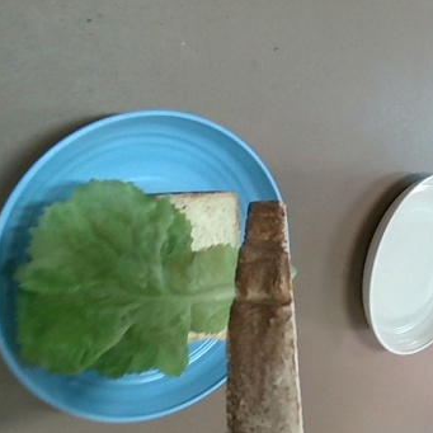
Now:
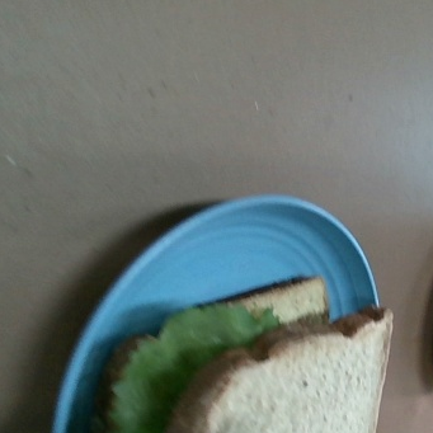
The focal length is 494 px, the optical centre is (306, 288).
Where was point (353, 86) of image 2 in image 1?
[279, 39]
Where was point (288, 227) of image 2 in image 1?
[203, 145]
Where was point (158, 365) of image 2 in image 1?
[72, 223]
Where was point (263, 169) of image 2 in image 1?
[188, 96]
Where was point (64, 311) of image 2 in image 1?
[8, 178]
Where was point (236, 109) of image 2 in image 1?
[164, 44]
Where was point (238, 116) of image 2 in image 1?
[165, 49]
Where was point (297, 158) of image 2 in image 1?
[221, 92]
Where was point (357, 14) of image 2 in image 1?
out of view
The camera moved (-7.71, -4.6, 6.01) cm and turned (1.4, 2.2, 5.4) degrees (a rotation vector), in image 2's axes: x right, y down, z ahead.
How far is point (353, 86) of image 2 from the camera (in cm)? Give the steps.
Same point in image 1: (279, 39)
Lens distortion: small
Corrected for the turn = (279, 39) rotated by (-1.4, -2.2, -5.4) degrees = (238, 58)
Shift in x = 238 - 353 = -115 px
Pixels from centre = 238 - 306 = -68 px
Depth = (focal length * move right - pixels from centre * move ahead) / shift = (494 * (-7.71) - (-68) * 6.01) / (-115) = (-3808.74 - (-408.68)) / (-115) = -3400.06 / (-115) = 29.6 cm
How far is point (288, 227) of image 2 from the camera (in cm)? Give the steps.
Same point in image 1: (203, 145)
Lens distortion: small
Corrected for the turn = (203, 145) rotated by (-1.4, -2.2, -5.4) degrees = (171, 168)
Shift in x = 171 - 288 = -117 px
Pixels from centre = 171 - 306 = -135 px
Depth = (focal length * move right - pixels from centre * move ahead) / shift = (494 * (-7.71) - (-135) * 6.01) / (-117) = (-3808.74 - (-811.35)) / (-117) = -2997.39 / (-117) = 25.6 cm
